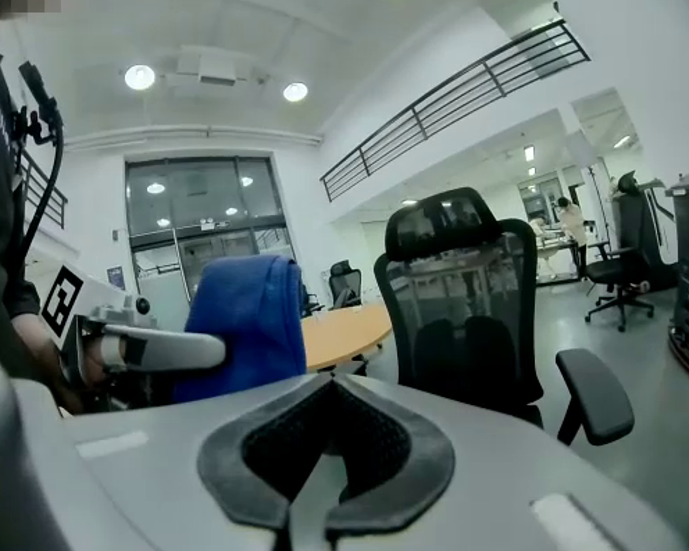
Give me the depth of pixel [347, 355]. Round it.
About 83 centimeters from the camera.
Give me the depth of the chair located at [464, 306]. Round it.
About 59 centimeters from the camera.
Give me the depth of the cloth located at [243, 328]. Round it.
About 13 centimeters from the camera.
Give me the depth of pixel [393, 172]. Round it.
About 394 centimeters from the camera.
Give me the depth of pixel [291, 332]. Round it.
About 14 centimeters from the camera.
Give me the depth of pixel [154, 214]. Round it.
About 324 centimeters from the camera.
